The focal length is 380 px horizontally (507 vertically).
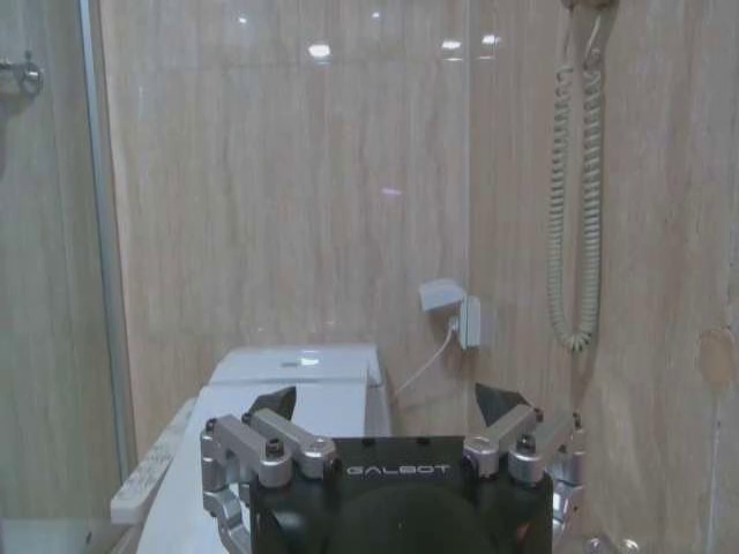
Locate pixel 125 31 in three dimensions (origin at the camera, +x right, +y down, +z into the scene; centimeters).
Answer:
(-71.0, -53.9, 105.2)

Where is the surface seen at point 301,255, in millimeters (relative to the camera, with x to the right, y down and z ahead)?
(-213, -61, 1111)

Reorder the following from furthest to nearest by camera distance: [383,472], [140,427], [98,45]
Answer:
[140,427], [98,45], [383,472]

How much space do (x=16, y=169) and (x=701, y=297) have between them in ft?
4.84

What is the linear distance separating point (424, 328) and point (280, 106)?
64.2cm

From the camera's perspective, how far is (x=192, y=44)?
3.453ft

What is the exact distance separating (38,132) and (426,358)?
46.85 inches

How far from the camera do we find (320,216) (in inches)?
43.20

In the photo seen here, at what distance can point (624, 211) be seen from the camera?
396 millimetres

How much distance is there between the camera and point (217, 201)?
3.602ft

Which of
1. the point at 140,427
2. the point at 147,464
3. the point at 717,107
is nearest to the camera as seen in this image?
the point at 717,107

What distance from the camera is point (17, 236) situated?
3.407 feet

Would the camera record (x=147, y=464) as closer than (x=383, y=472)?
No

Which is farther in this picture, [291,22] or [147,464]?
[291,22]

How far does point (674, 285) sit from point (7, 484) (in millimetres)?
1573

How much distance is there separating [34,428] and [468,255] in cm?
129.9

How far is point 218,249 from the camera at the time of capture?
1114 mm

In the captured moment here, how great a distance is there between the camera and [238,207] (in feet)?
3.60

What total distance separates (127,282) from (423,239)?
0.91 metres

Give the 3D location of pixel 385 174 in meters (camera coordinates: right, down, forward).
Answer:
(0.034, -0.235, 1.082)

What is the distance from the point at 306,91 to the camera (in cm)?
106.2

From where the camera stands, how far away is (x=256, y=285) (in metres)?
1.12

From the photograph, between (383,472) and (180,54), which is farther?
(180,54)
